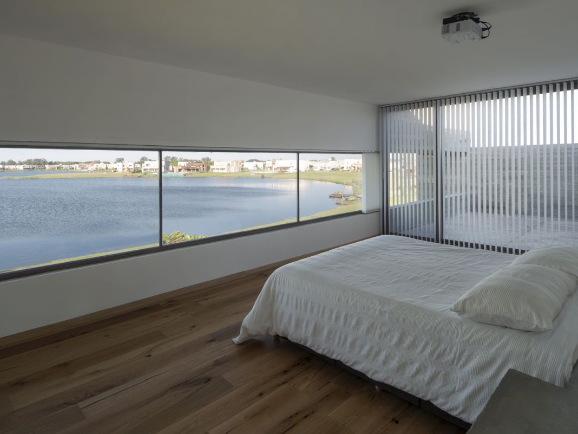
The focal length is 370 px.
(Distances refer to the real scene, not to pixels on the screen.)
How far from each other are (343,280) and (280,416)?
0.96 m

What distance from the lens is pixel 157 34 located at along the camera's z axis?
3.01 meters

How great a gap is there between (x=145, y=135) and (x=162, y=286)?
1.60 m

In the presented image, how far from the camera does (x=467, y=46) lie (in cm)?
331

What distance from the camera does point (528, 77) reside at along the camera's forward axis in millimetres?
4438

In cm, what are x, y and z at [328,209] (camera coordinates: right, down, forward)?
(68, -12, 634)

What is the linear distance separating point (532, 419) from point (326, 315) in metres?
1.53

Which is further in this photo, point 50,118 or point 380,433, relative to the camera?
point 50,118

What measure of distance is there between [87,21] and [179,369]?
2600mm

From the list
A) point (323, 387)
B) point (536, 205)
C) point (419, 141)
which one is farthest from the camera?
point (419, 141)

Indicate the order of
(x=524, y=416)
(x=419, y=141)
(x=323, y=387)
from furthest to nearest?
(x=419, y=141) > (x=323, y=387) > (x=524, y=416)

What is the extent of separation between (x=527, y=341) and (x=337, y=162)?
16.4 feet

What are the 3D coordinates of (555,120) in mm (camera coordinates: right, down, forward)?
(3489, -1261, 4748)

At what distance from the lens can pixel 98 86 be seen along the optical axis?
3489 mm

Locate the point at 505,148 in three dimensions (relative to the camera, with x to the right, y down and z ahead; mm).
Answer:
(3085, -980, 5199)

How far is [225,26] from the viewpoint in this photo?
9.33ft

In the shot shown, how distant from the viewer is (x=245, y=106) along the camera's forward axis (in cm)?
464

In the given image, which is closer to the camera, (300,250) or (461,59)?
(461,59)

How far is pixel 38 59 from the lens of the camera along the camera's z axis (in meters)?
3.18

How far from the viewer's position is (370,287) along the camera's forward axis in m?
2.50

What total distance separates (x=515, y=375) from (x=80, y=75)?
152 inches

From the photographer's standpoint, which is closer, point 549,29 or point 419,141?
point 549,29

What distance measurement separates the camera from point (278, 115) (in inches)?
199
